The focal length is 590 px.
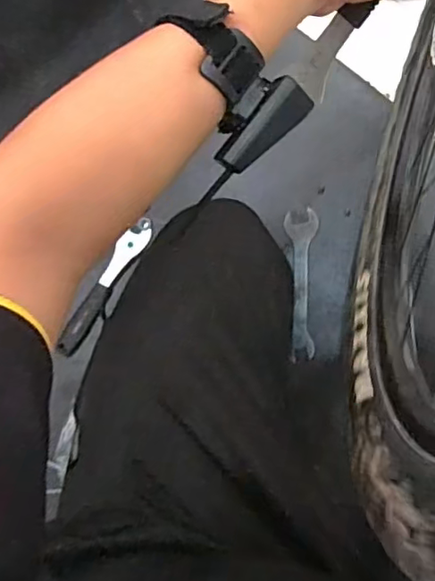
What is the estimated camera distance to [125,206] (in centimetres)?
31.5

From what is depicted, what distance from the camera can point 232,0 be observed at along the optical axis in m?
0.312

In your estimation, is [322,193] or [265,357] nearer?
[265,357]

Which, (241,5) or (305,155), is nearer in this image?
(241,5)

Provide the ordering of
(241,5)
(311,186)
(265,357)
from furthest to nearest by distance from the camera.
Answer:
(311,186) → (265,357) → (241,5)

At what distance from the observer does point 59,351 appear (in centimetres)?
86.0

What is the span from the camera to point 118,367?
0.581 meters

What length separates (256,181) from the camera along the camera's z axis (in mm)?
836

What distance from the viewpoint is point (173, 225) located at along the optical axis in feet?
2.147

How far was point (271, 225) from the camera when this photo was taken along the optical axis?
32.64 inches

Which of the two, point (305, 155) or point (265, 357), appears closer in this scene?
point (265, 357)

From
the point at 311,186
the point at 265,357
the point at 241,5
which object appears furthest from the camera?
the point at 311,186

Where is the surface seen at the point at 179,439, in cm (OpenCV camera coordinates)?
(-2.4, 11.2, 53.6)

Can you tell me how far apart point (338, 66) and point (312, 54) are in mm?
452

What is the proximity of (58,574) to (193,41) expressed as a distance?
37.2 cm

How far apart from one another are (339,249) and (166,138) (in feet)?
1.800

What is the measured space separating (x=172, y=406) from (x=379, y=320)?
18.9 cm

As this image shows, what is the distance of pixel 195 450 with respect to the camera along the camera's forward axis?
1.754ft

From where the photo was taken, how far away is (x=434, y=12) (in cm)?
62.6

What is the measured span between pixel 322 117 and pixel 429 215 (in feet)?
0.698

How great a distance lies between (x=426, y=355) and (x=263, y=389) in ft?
0.849

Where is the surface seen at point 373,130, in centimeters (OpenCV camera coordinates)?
(23.2, -23.3, 82.5)

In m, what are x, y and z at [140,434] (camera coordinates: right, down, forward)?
(-0.055, 0.106, 0.534)
